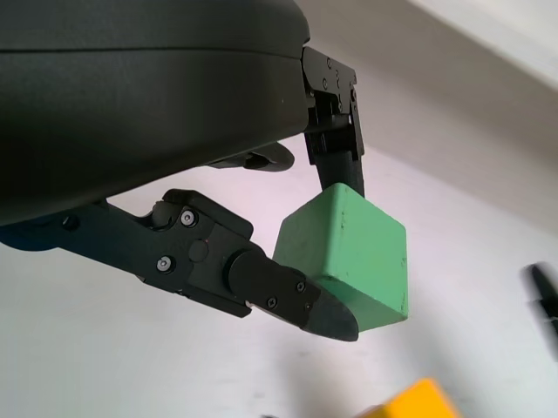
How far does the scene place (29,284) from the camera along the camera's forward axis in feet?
0.779

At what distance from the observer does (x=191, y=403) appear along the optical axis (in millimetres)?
235

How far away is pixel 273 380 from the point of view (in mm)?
269

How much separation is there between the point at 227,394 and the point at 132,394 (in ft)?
0.214

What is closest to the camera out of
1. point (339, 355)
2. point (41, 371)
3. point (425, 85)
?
point (41, 371)

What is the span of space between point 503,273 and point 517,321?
0.086 metres

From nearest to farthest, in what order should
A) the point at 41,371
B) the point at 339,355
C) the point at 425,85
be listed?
the point at 41,371
the point at 339,355
the point at 425,85

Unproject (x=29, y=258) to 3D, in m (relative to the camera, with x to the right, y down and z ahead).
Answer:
(-0.182, 0.038, 0.247)

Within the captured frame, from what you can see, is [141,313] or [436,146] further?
[436,146]

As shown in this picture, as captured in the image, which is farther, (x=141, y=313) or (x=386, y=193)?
(x=386, y=193)

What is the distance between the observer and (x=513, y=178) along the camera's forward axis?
59.4 centimetres

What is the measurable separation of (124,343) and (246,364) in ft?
0.304

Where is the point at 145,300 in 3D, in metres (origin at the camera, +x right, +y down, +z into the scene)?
(-0.104, 0.073, 0.266)

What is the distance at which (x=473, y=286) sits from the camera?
1.538 feet

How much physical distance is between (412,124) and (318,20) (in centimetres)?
21.7

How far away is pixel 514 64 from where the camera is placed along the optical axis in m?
0.466

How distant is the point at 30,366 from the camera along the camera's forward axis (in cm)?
21.1

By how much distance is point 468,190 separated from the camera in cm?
61.1

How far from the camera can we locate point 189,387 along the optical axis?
242 mm

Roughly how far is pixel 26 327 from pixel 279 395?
0.184 m

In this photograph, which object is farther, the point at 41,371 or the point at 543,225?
the point at 543,225

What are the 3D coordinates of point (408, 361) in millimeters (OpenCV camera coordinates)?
(129, 155, 337)

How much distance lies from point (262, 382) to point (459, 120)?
0.484 meters
